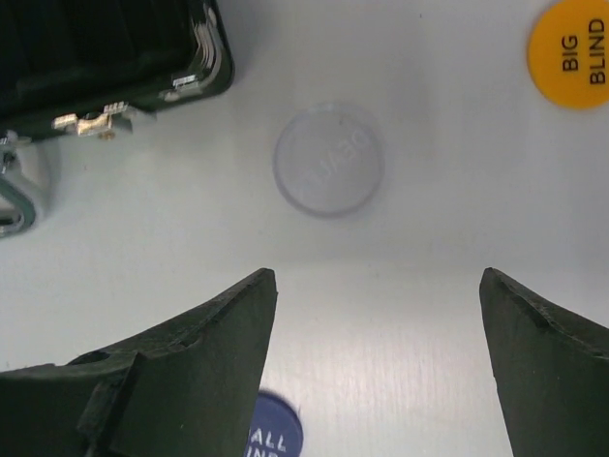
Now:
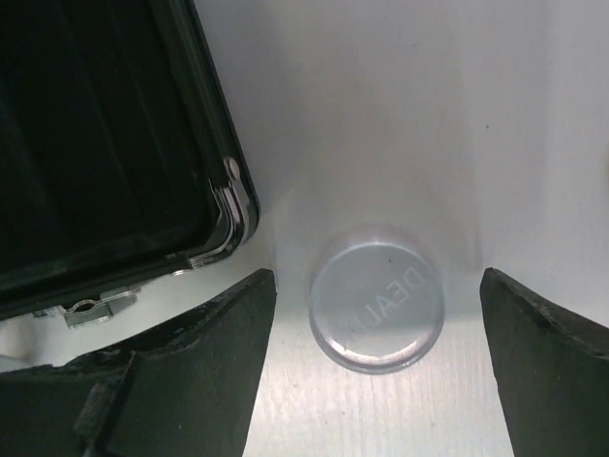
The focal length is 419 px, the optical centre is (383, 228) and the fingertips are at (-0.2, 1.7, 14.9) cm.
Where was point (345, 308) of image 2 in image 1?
[303, 165]
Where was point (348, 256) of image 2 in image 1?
[306, 118]
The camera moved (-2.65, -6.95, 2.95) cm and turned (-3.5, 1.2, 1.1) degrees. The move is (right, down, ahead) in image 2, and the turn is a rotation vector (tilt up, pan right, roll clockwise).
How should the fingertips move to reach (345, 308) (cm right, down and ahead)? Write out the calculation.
Same point in image 1: (303, 165)
Lens distortion: small
Corrected for the turn = (303, 165) rotated by (3.5, -1.2, -1.1) degrees = (291, 140)
Disparity in y = 140 - 308 = -168 px
Pixels from centre = 140 - 228 = -88 px
Depth = (focal length * move down - pixels from centre * move ahead) / disparity = (419 * (-6.95) - (-88) * 2.95) / (-168) = (-2912.05 - (-259.6)) / (-168) = -2652.45 / (-168) = 15.8 cm
Right of the camera = (x - centre x) * depth / focal length = (345 - 383) * 15.8 / 419 = -1.4 cm
Down from the camera = (y - centre y) * depth / focal length = (308 - 228) * 15.8 / 419 = 3.0 cm
Offset = (right, down, depth) - fingertips = (-1.4, 3.0, 15.8) - (-0.2, 1.7, 14.9) = (-1.2, 1.3, 0.9) cm
Is that point where the fingertips would close? maybe
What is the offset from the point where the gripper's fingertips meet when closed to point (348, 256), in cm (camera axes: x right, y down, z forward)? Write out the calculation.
Same point in image 1: (306, 118)
Lens distortion: small
Corrected for the turn = (306, 118) rotated by (3.5, -1.2, -1.1) degrees = (293, 91)
Disparity in y = 91 - 256 = -165 px
Pixels from centre = 91 - 228 = -137 px
Depth = (focal length * move down - pixels from centre * move ahead) / disparity = (419 * (-6.95) - (-137) * 2.95) / (-165) = (-2912.05 - (-404.15)) / (-165) = -2507.9 / (-165) = 15.2 cm
Right of the camera = (x - centre x) * depth / focal length = (348 - 383) * 15.2 / 419 = -1.3 cm
Down from the camera = (y - centre y) * depth / focal length = (256 - 228) * 15.2 / 419 = 1.0 cm
Offset = (right, down, depth) - fingertips = (-1.3, 1.0, 15.2) - (-0.2, 1.7, 14.9) = (-1.1, -0.7, 0.3) cm
Is that point where the fingertips would close? maybe
